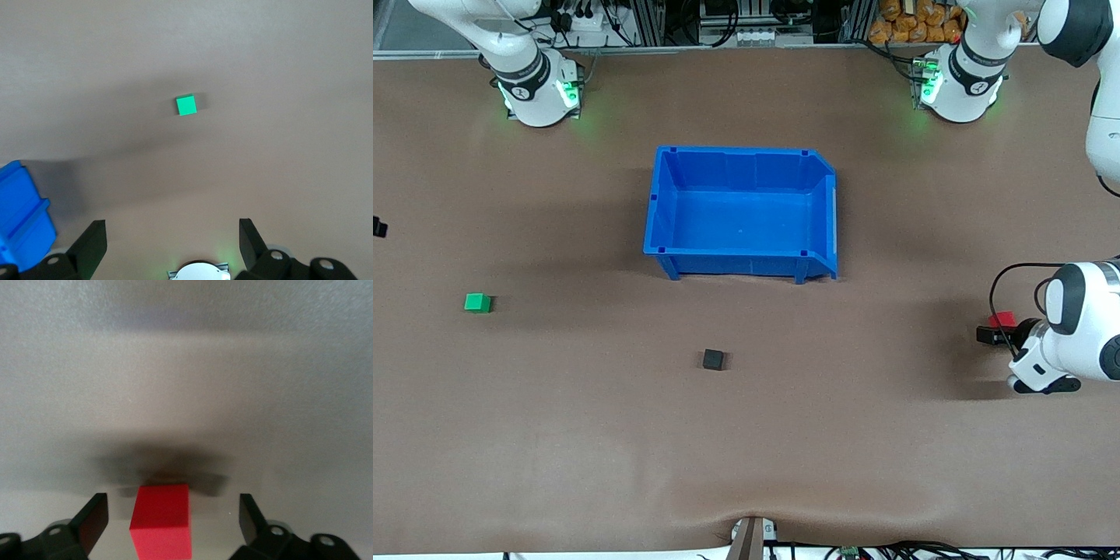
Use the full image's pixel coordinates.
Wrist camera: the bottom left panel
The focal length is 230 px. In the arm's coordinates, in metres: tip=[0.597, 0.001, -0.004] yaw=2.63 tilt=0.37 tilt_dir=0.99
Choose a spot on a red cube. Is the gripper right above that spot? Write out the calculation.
Red cube: at (161, 521)
Spot straight below the gripper: (174, 507)
Offset right in the picture ≈ -0.004 m
Offset up in the picture ≈ 0.023 m (measured parallel to the ground, though from here the point appears below the landing spot)
Picture right, in the arm's axes = (cos(yaw), sin(yaw)) = (cos(2.63), sin(2.63)) = (-0.872, 0.490)
Picture up, in the arm's axes = (-sin(yaw), cos(yaw)) = (-0.490, -0.872)
Move = offset right × picture right + offset up × picture up = -0.004 × (-0.872, 0.490) + 0.023 × (-0.490, -0.872) = (-0.008, -0.022) m
Goal = tip + move = (0.597, 0.001) + (-0.008, -0.022) = (0.589, -0.021) m
Length of the move = √((-0.008)² + (-0.022)²) = 0.023 m
Lined up (within 0.02 m)? 0.023 ≥ 0.02, so no
